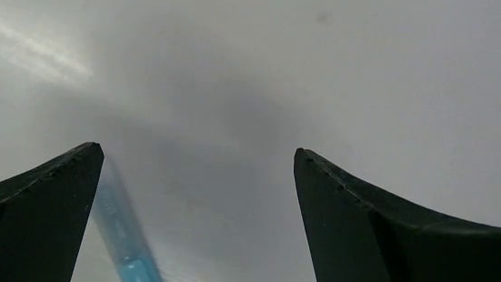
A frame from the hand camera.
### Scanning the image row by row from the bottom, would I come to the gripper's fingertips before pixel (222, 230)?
no

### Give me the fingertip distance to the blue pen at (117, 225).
117 mm

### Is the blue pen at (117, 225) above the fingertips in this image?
no

